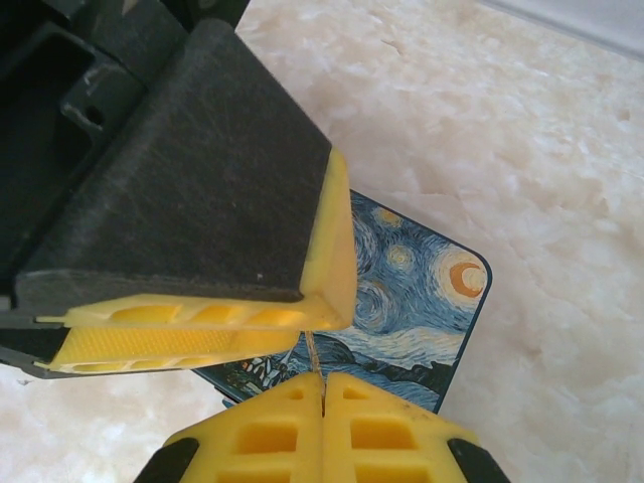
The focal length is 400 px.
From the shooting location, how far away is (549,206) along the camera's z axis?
322 mm

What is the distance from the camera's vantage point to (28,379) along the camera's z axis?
0.825ft

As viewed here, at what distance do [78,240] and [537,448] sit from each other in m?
0.287

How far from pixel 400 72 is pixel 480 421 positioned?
0.310m

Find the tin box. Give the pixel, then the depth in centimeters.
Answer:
(413, 303), 20.5 centimeters

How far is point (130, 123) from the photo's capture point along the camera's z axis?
0.197 feet

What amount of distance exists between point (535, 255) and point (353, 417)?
28.2 cm

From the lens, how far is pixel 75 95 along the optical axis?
0.058m

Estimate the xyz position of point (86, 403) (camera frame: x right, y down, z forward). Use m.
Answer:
(-0.149, 0.099, 0.247)

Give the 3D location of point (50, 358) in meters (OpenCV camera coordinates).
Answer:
(-0.059, 0.024, 0.085)

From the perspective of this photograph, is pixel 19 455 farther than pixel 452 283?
Yes

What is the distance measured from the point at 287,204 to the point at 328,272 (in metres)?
0.014

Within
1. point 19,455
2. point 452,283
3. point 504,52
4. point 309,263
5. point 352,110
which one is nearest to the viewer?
point 309,263

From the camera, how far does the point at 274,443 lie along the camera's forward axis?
2.86 inches

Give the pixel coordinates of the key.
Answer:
[313,356]

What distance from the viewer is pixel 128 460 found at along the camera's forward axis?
235 mm

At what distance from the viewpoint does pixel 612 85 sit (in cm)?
38.6

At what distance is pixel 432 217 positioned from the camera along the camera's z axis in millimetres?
314

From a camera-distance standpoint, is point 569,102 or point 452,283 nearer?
point 452,283
